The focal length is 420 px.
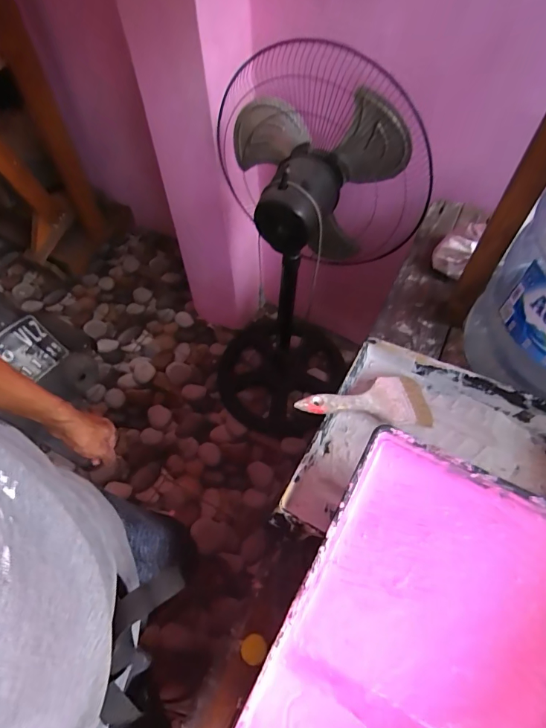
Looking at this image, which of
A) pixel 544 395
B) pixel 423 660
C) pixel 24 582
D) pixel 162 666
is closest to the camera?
pixel 24 582

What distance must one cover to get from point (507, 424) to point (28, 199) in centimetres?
175.6

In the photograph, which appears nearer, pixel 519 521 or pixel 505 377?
pixel 519 521

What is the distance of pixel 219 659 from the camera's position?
47.4cm

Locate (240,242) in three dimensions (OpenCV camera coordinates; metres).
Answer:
(-0.097, -0.361, 1.237)

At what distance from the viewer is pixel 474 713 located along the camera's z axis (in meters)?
0.392

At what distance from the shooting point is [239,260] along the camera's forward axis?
1313 mm

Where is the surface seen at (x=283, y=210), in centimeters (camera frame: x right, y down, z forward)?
(2.0, -29.0, 78.3)

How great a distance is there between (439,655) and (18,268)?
204.0 cm

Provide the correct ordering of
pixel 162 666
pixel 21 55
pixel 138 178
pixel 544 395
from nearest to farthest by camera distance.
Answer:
pixel 544 395 → pixel 162 666 → pixel 21 55 → pixel 138 178

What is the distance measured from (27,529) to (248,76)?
86.3cm

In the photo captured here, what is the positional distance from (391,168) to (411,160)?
0.163 feet

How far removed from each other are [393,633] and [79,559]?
1.027 feet

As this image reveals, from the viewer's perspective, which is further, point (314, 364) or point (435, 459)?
point (314, 364)

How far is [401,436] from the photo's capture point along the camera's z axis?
1.451 ft

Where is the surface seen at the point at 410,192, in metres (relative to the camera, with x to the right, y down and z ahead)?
(0.302, -0.376, 0.909)

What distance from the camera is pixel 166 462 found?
4.515ft

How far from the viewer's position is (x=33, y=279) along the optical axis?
1835mm

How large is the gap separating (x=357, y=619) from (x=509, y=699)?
14.9 centimetres

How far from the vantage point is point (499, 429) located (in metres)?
0.584

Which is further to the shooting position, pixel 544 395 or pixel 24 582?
pixel 544 395

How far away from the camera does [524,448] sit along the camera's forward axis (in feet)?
1.904

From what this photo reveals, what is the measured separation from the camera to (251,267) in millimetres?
1309
